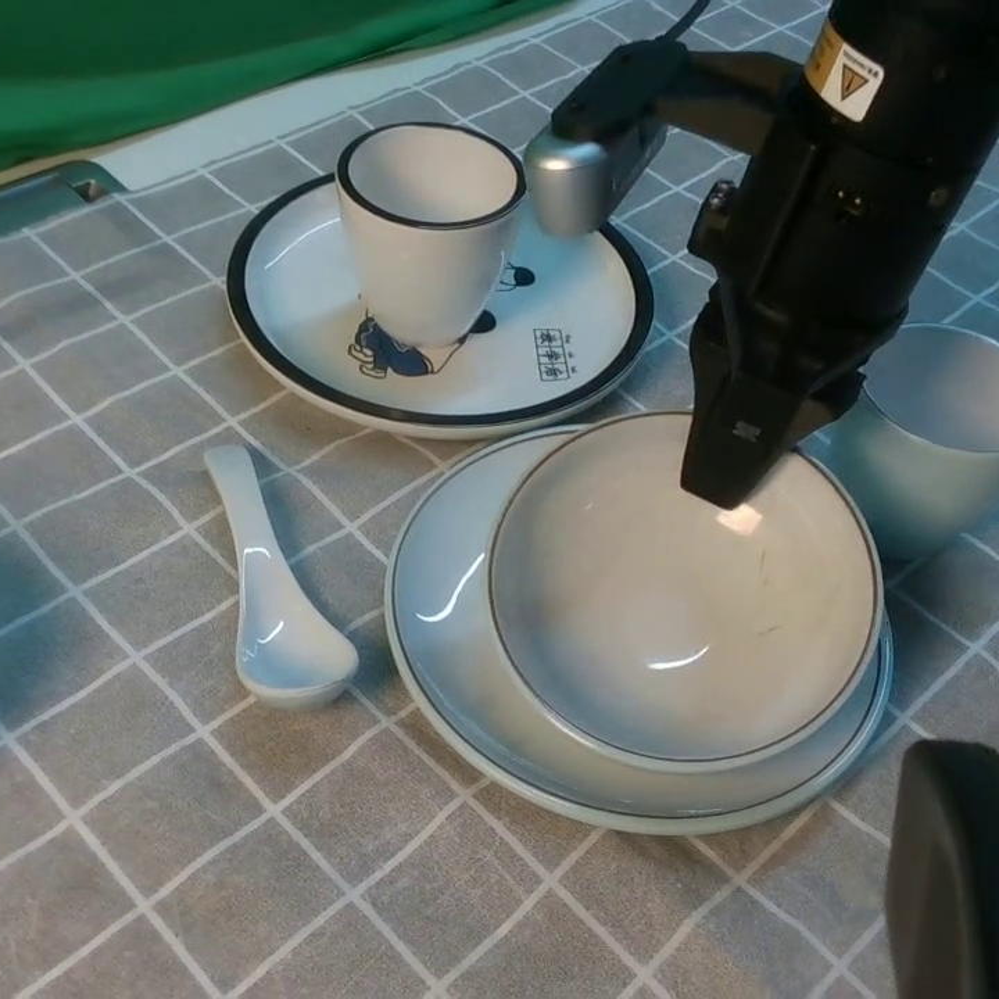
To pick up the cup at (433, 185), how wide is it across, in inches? 2.7
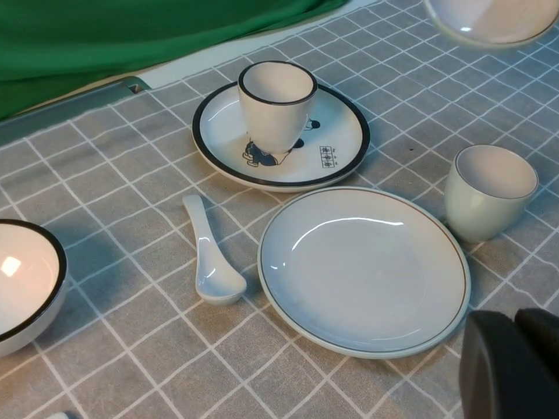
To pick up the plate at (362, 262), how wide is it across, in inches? 7.1
